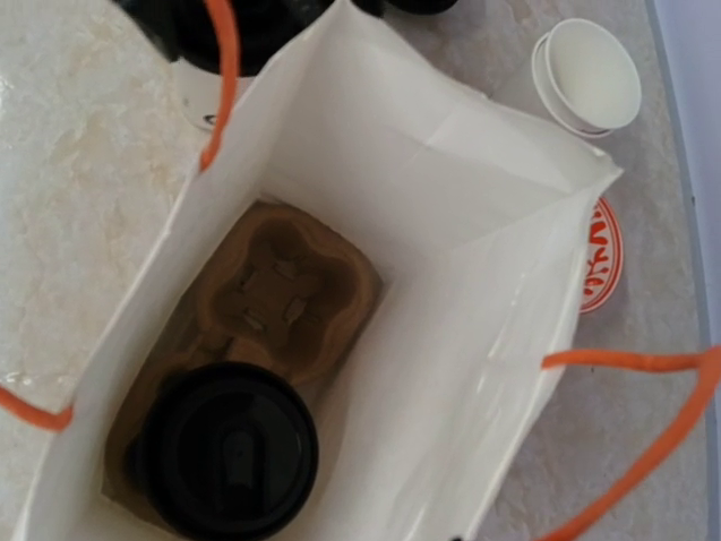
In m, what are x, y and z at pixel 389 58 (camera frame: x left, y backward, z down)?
(-0.010, -0.191, -0.073)

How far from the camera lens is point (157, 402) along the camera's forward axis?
257 millimetres

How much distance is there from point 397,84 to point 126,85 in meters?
0.28

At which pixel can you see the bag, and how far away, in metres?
(452, 225), 0.283 metres

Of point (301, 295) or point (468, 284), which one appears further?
point (301, 295)

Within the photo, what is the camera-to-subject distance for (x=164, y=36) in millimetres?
262

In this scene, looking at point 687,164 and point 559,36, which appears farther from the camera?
point 687,164

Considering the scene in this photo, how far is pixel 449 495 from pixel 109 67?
0.38 meters

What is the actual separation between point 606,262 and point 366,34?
34.9cm

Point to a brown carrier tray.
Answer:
[283,293]

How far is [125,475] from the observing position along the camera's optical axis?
0.983 feet

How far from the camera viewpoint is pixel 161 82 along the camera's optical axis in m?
0.41

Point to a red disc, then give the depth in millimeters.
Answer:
(599, 259), 466 millimeters

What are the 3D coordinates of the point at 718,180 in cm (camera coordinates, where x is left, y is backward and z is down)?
(-39.0, -56.7, -9.8)

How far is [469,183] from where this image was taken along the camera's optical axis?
239 millimetres

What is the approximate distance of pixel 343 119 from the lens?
24.1cm

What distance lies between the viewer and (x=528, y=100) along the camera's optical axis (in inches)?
15.83

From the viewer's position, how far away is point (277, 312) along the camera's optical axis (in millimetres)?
401

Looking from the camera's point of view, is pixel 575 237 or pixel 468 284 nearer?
pixel 575 237

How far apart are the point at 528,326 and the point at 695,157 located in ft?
1.74
